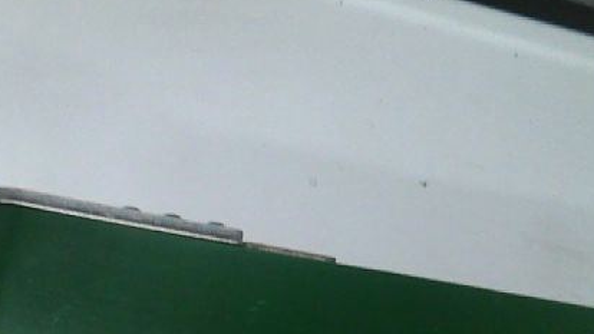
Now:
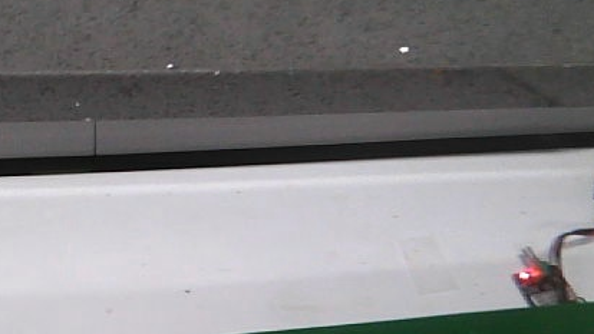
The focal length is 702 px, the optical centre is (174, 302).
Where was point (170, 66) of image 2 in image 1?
out of view
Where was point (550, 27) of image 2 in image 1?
out of view
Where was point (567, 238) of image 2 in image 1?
out of view
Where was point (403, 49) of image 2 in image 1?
out of view
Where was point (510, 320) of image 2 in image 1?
out of view
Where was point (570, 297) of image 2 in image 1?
out of view
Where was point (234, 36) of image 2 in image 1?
out of view
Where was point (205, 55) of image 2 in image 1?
out of view
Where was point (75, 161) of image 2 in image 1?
out of view
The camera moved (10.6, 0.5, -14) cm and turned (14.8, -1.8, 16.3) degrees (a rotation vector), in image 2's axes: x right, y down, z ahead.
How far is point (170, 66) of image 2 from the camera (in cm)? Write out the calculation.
Match in image 1: out of view, so can't triangulate
Depth ~ 43.6 cm
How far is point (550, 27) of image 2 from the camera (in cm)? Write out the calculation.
Match in image 1: out of view, so can't triangulate
Depth ~ 49.1 cm
